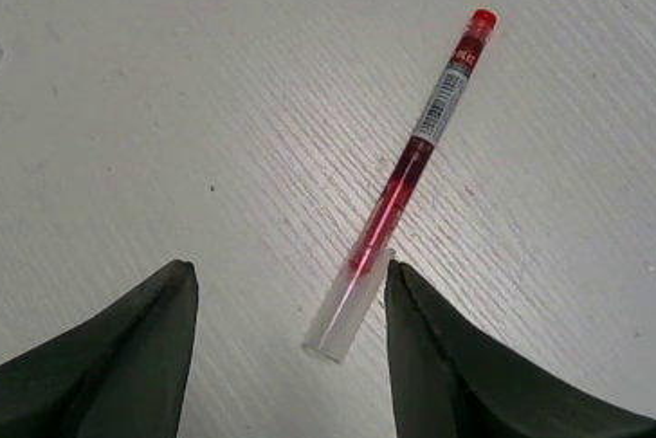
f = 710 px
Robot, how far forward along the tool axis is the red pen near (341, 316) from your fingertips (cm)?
4.3 centimeters
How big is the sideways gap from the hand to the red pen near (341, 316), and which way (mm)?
14 millimeters right
